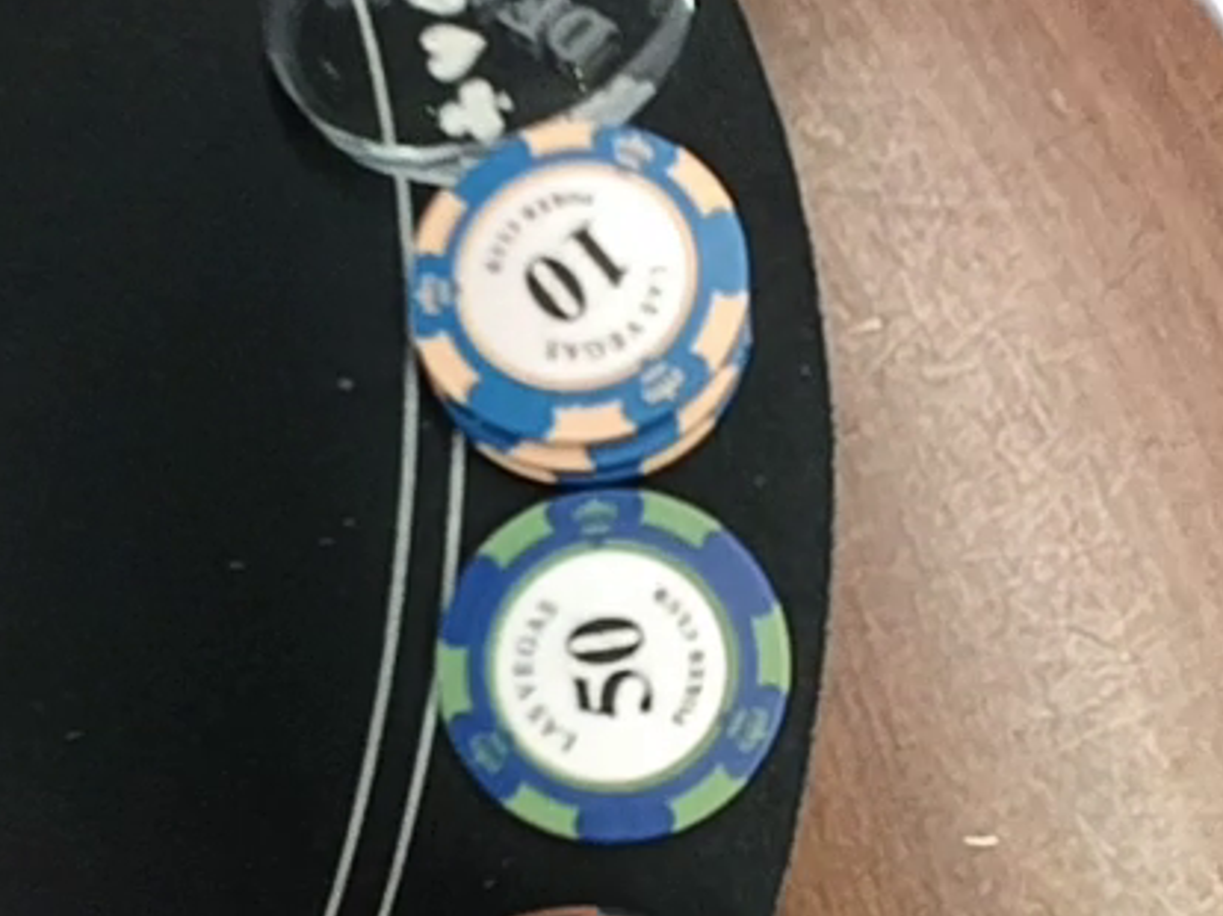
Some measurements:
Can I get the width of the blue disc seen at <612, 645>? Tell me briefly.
Somewhere near 3.9 cm.

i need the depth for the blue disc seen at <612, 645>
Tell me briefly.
10.9 cm or so.

